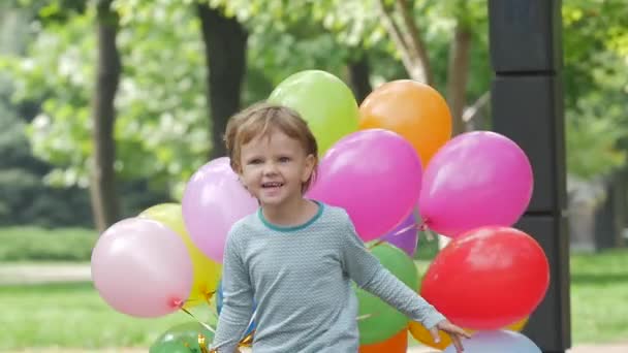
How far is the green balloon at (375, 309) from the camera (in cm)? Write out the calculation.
Edge pixels: (385, 243), (385, 340)
Physical span: about 36.3 cm
Span in the image = 340 - 243 = 97 px
Focal length: about 2240 px
Depth = focal length * physical span / span in the image = 2240 * 36.3 / 97 = 838.3 cm
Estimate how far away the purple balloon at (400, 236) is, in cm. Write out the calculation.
Edge pixels: (380, 239), (415, 210)
Physical span: about 18.5 cm
Span in the image = sqrt((415 - 380)^2 + (239 - 210)^2) = 45 px
Depth = focal length * physical span / span in the image = 2240 * 18.5 / 45 = 920.9 cm
